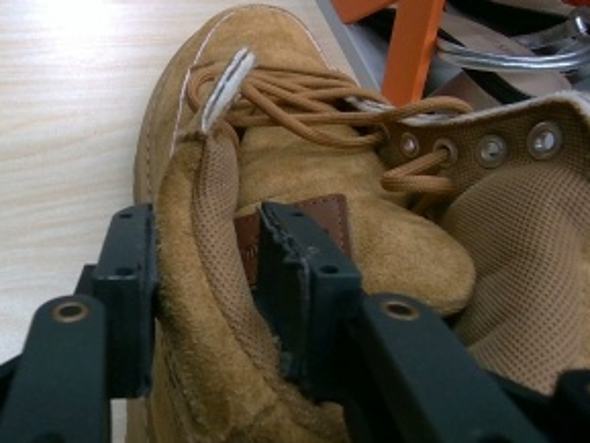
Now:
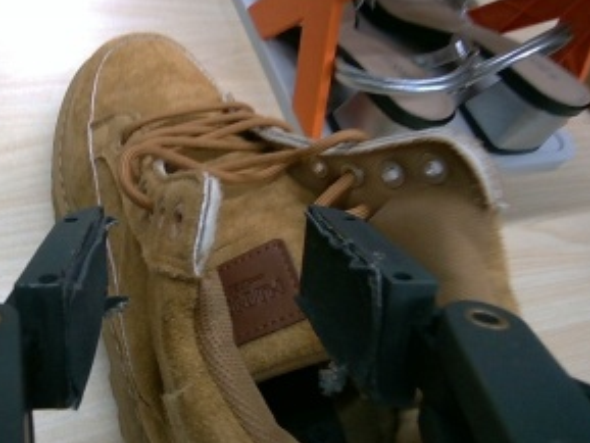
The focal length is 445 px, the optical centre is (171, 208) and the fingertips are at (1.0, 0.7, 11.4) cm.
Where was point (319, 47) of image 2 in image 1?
[418, 27]
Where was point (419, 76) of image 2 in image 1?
[529, 55]
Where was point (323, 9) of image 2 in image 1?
out of view
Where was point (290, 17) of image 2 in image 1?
out of view
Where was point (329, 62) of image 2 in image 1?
[430, 42]
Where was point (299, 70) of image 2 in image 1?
[390, 53]
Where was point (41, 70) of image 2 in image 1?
[126, 55]
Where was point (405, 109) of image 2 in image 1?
[514, 87]
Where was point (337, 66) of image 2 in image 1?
[440, 45]
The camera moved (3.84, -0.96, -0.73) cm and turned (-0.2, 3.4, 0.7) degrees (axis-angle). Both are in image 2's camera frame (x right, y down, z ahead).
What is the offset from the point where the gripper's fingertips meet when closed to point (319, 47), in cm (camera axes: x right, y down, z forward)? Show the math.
Match in image 1: (418, 27)
Lens distortion: small
Without the rotation = (418, 27) rotated by (0.2, -3.4, -0.7) degrees = (383, 28)
Parallax in x = 383 - 319 = 64 px
Pixels from centre = 383 - 171 = 212 px
Depth = (focal length × move right - pixels from centre × move ahead) / parallax = (445 × 3.84 - 212 × (-0.73)) / 64 = (1708.8 - (-154.76)) / 64 = 1863.56 / 64 = 29.1 cm
Right of the camera = (x - centre x) × depth / focal length = (319 - 171) × 29.1 / 445 = 9.7 cm
Down from the camera = (y - centre y) × depth / focal length = (47 - 208) × 29.1 / 445 = -10.5 cm
Offset = (right, down, depth) - fingertips = (9.7, -10.5, 29.1) - (1.0, 0.7, 11.4) = (8.7, -11.2, 17.7) cm
Between the fingers? no
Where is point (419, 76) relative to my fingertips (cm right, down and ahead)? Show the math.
Match in image 1: (529, 55)
Lens distortion: small
Without the rotation = (529, 55) rotated by (0.2, -3.4, -0.7) degrees = (486, 56)
Parallax in x = 486 - 419 = 67 px
Pixels from centre = 486 - 171 = 315 px
Depth = (focal length × move right - pixels from centre × move ahead) / parallax = (445 × 3.84 - 315 × (-0.73)) / 67 = (1708.8 - (-229.95)) / 67 = 1938.75 / 67 = 28.9 cm
Right of the camera ≈ 16.2 cm
Down from the camera ≈ -8.7 cm
Offset = (right, down, depth) - fingertips = (16.2, -8.7, 28.9) - (1.0, 0.7, 11.4) = (15.2, -9.4, 17.5) cm
Between the fingers? no
